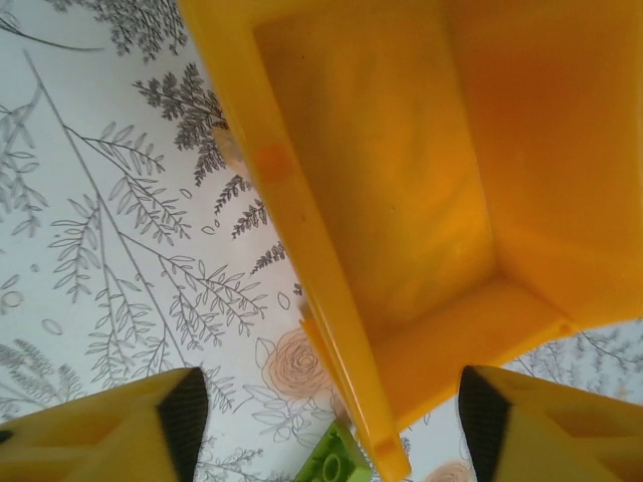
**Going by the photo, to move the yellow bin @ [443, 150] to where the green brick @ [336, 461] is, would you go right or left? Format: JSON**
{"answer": "left"}

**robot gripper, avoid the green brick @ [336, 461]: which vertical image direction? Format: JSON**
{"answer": "up"}

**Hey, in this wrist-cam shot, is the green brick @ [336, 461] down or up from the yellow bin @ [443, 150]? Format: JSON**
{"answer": "down"}

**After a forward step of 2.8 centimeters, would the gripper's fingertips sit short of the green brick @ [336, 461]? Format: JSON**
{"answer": true}

